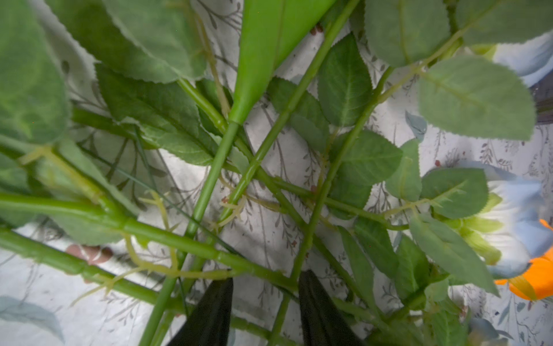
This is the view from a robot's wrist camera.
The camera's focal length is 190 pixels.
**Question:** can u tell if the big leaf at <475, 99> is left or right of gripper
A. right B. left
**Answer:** A.

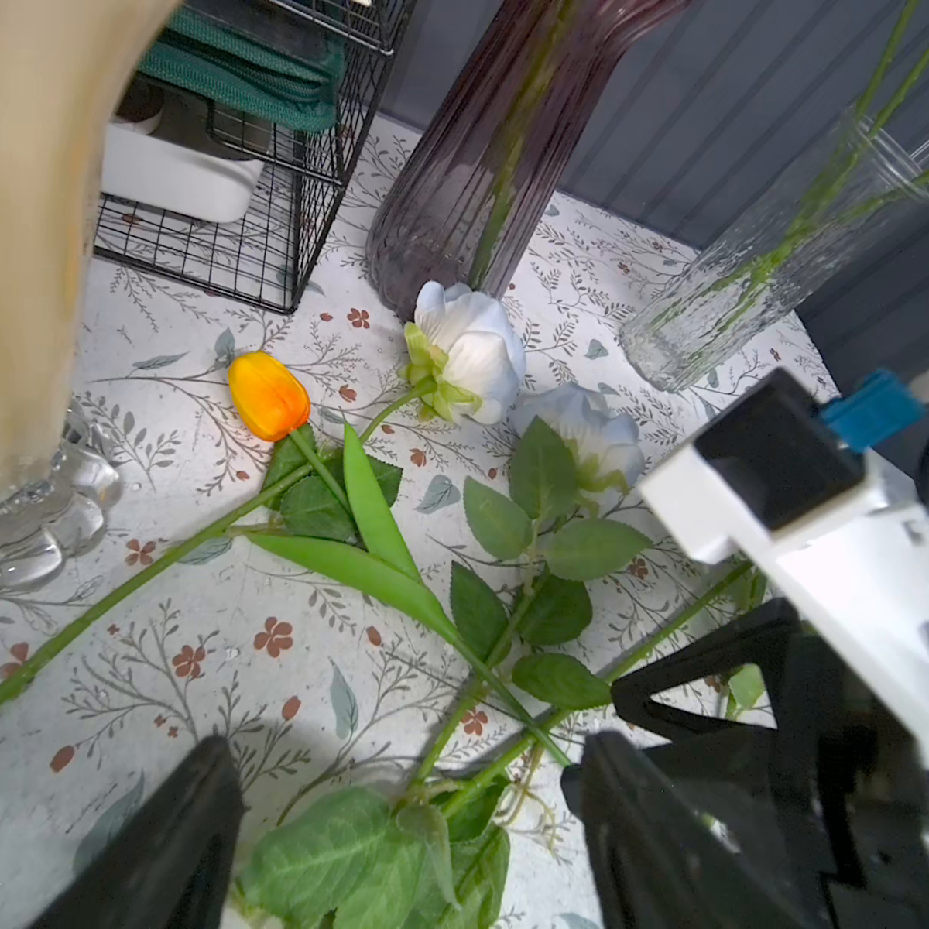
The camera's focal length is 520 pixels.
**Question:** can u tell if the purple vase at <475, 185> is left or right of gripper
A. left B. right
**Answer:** B.

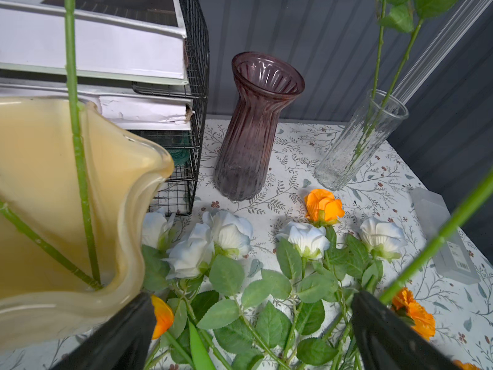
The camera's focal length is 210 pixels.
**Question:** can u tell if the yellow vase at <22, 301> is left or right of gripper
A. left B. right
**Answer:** A.

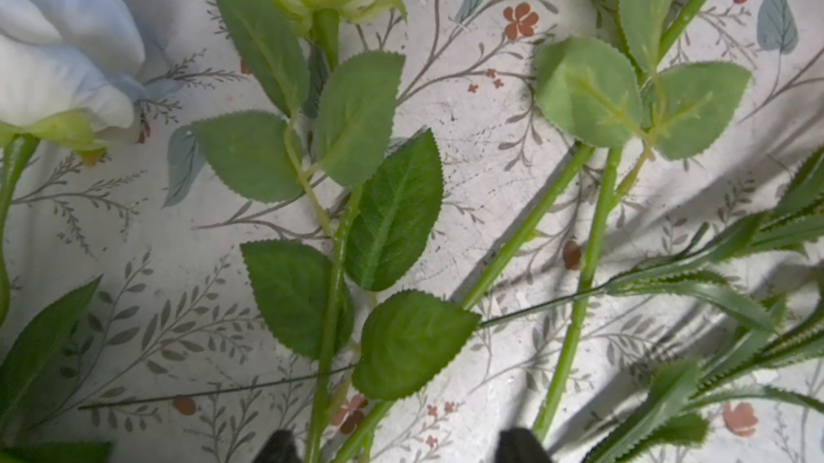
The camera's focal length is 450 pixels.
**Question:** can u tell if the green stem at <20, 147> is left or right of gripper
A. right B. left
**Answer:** B.

